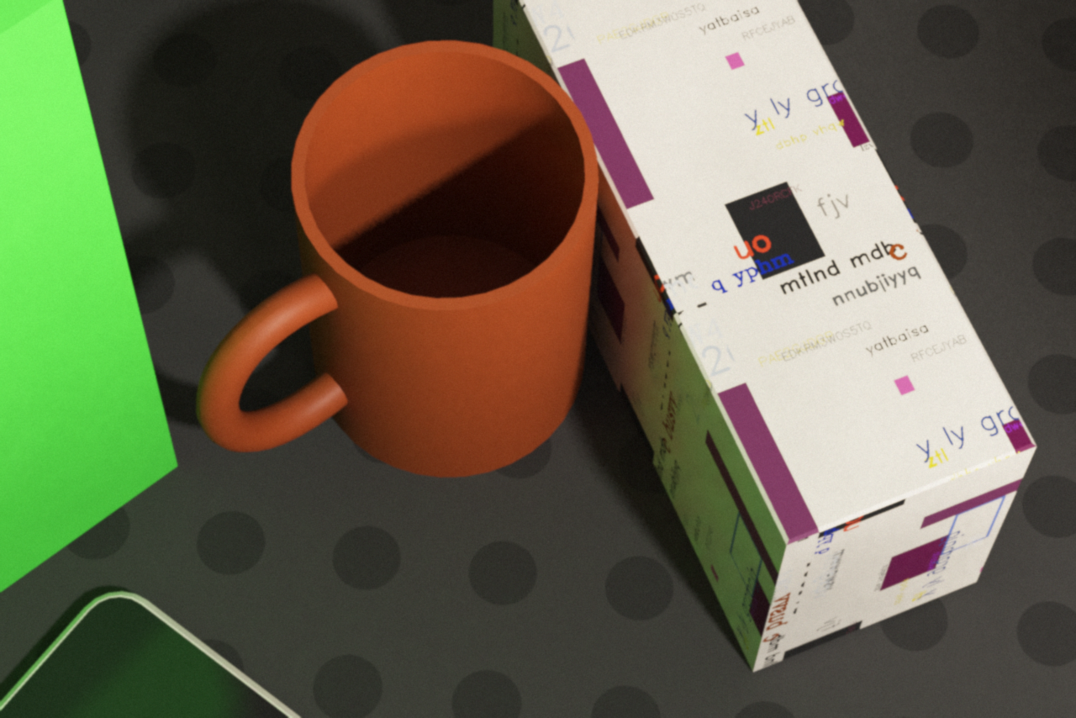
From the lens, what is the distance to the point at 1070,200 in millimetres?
755

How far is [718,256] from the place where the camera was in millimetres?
648

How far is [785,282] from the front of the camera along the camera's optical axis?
0.646m

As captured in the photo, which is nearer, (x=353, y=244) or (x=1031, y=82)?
(x=353, y=244)

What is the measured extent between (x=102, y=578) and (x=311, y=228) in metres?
0.120

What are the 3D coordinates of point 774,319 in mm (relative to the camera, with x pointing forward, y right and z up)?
(642, 53, 9)

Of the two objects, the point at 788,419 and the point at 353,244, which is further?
the point at 353,244

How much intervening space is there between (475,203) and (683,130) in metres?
0.082

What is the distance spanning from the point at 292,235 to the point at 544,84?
11.6cm

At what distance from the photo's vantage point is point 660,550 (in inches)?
27.98

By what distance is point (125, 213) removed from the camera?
74.8cm

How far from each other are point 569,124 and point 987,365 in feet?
0.359

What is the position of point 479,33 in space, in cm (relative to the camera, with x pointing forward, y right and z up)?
(77.3, -1.6, 8.8)

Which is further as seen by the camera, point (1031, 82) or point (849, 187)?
point (1031, 82)

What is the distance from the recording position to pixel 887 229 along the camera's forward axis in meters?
0.652

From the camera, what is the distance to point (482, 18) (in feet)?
2.543

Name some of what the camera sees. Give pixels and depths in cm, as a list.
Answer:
- mug (435, 220): 73.4 cm

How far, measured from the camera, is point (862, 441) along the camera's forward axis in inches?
24.78
